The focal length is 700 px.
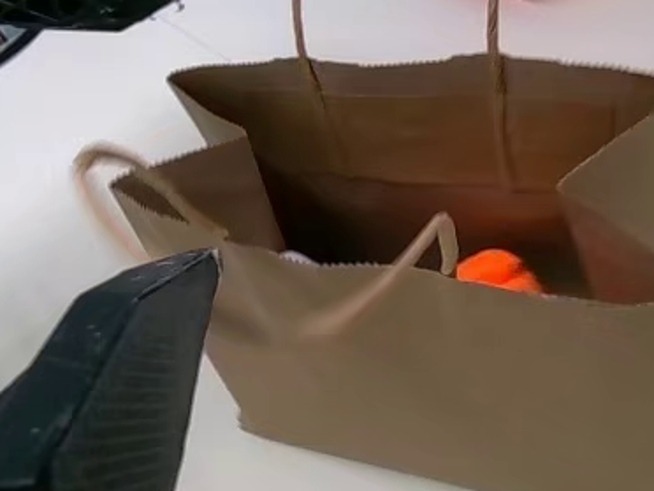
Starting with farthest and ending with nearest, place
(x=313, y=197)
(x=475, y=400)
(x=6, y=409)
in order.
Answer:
1. (x=313, y=197)
2. (x=475, y=400)
3. (x=6, y=409)

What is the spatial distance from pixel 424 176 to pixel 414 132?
2.2cm

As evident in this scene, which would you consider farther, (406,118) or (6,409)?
(406,118)

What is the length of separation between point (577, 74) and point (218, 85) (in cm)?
13.9

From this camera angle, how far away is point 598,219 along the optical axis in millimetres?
190

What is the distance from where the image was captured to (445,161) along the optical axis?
0.876 feet

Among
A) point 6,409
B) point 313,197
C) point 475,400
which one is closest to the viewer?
point 6,409

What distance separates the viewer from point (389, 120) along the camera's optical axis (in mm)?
264

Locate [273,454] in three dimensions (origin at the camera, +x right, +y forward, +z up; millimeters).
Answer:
(-23, 333, -97)

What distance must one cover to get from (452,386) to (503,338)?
0.04m

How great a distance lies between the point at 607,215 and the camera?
0.635 ft

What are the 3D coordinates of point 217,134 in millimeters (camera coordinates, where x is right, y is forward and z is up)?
(-44, 291, 46)

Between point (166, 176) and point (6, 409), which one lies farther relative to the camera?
point (166, 176)

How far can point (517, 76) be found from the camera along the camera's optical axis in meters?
0.23

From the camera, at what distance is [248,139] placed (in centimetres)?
28.1

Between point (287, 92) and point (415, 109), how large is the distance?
0.171 feet

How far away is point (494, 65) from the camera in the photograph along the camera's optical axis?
0.23 metres

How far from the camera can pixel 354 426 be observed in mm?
288

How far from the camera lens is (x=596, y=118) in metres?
0.22

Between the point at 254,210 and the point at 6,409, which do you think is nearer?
the point at 6,409

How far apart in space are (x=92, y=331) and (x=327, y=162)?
226 mm

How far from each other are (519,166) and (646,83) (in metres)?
0.06

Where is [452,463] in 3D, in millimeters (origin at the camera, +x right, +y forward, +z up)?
(51, 277, -87)
